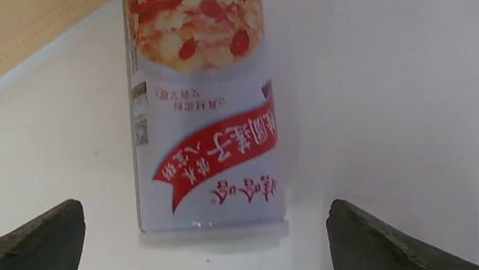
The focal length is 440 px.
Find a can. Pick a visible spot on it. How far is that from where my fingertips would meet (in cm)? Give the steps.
Where the fingertips would meet: pixel (205, 209), depth ≈ 14.9 cm
Can: pixel (200, 85), depth ≈ 17.3 cm
Ahead = object depth - fingertip depth = 17.3 - 14.9 = 2.4 cm
Right of the fingertips ≈ -0.2 cm
Down from the fingertips ≈ -4.6 cm
Straight-line distance = sqrt(ahead^2 + right^2 + down^2) = sqrt(2.4^2 + (-0.2)^2 + (-4.6)^2) = 5.2 cm
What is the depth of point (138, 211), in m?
0.186
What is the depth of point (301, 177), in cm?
22.7
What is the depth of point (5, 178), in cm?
24.7
